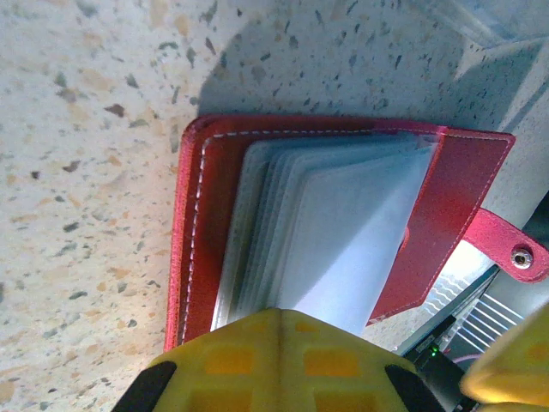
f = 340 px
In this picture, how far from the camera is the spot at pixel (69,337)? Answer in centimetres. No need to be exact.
7 centimetres
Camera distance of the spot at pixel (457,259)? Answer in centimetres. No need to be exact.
30 centimetres
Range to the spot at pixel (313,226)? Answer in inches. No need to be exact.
3 inches
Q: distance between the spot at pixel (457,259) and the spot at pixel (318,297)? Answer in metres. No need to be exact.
0.26 metres
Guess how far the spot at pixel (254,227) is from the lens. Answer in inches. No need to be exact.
3 inches
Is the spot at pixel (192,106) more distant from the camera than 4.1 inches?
no
